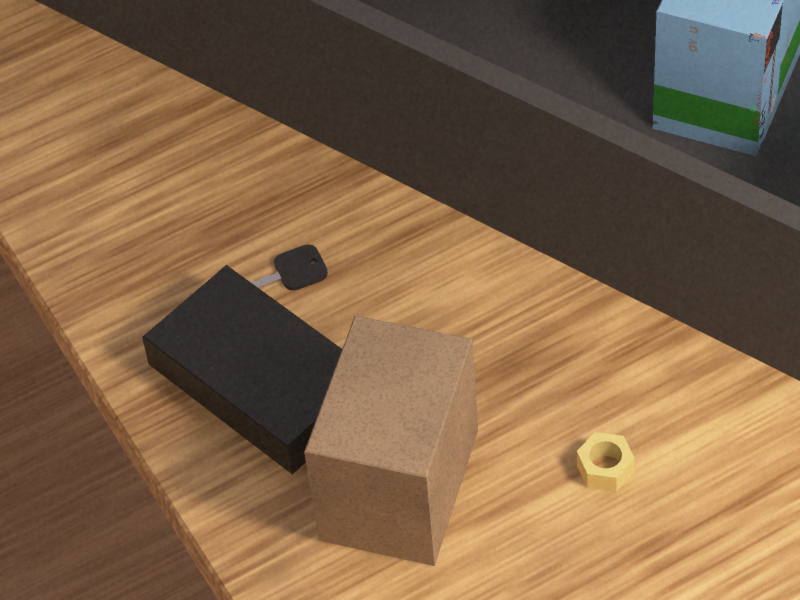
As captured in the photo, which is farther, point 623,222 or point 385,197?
point 385,197

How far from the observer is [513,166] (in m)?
1.32

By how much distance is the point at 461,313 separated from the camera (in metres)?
1.35

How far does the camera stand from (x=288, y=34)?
1.36m

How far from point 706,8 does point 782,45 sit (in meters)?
0.06

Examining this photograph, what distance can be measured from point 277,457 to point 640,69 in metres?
0.33

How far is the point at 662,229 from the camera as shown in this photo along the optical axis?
128.3 centimetres

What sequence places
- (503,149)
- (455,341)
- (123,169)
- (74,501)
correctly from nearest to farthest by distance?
1. (455,341)
2. (503,149)
3. (123,169)
4. (74,501)

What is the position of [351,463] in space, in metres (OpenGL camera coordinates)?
(-0.023, -0.078, -1.196)

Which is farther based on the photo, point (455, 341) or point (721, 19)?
point (721, 19)

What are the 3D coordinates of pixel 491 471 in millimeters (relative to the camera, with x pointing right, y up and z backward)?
(47, -88, -1285)

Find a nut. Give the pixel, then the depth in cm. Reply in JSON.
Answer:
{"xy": [610, 449], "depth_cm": 128.1}

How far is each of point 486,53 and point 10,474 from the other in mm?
975

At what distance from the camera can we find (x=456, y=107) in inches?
51.83

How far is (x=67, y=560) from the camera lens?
7.312 feet

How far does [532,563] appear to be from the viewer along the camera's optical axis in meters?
1.25

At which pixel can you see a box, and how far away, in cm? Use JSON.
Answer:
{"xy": [393, 440], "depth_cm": 120.0}

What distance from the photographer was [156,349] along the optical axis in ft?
4.31

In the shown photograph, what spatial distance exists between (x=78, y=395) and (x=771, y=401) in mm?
1148
